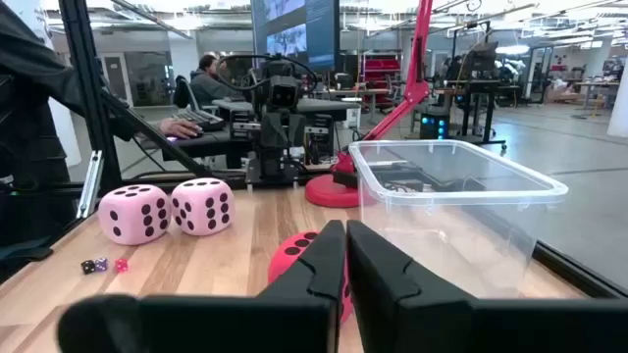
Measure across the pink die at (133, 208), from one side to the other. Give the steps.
Real size ≈ 9.2 cm
Edge pixels: (130, 186), (138, 243)
Size in pixels = √((138 − 130)² + (243 − 186)²) = 58 px
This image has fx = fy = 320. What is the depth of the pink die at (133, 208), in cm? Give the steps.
Distance = focal length × real size ÷ size in pixels = 320 × 9.2 ÷ 58 = 50.8 cm
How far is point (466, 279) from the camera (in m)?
0.34
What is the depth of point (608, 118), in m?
5.07
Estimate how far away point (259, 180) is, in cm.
74.6
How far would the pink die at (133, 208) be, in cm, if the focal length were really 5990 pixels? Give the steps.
Distance = focal length × real size ÷ size in pixels = 5990 × 9.2 ÷ 58 = 950.1 cm
